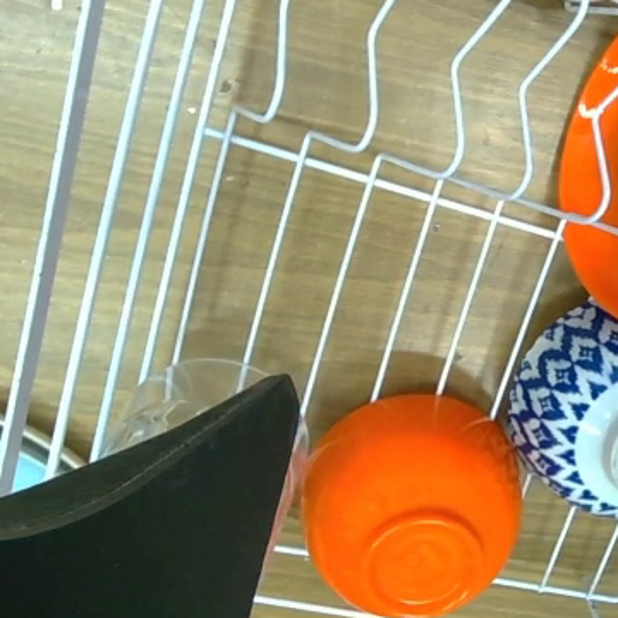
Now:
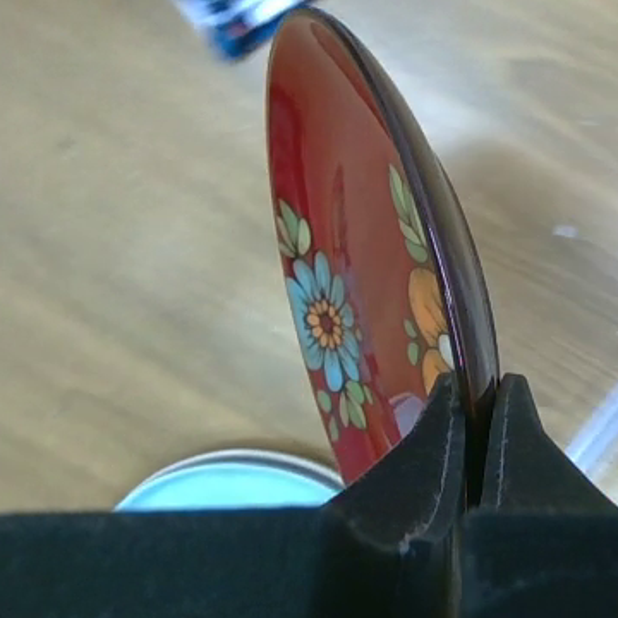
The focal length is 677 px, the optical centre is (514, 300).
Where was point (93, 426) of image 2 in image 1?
out of view
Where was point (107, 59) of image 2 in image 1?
out of view
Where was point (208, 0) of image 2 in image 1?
out of view
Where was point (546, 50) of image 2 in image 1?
out of view
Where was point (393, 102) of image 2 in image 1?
out of view
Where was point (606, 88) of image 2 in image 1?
out of view
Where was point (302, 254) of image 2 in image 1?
out of view
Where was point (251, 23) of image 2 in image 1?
out of view
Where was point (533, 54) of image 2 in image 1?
out of view
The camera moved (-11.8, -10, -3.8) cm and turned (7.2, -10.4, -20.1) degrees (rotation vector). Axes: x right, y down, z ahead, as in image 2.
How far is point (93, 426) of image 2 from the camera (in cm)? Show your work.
Same point in image 1: out of view, so can't triangulate
Estimated depth ~ 39.3 cm
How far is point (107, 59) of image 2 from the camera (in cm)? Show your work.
Same point in image 1: out of view, so can't triangulate
Estimated depth ~ 35.9 cm
